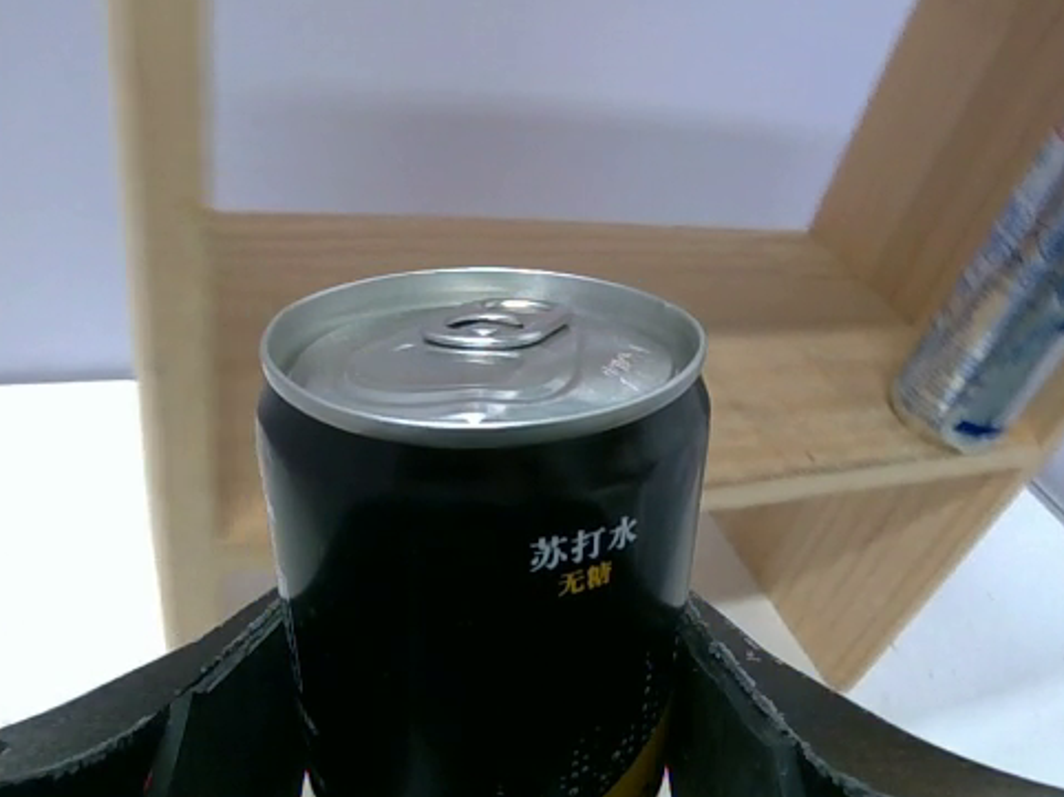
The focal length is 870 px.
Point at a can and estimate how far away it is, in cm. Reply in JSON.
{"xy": [484, 438], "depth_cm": 8.5}
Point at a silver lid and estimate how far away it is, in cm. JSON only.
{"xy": [480, 356], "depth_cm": 10.1}
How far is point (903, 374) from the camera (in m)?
0.388
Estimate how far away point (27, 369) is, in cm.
58.0
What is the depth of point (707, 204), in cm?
68.8
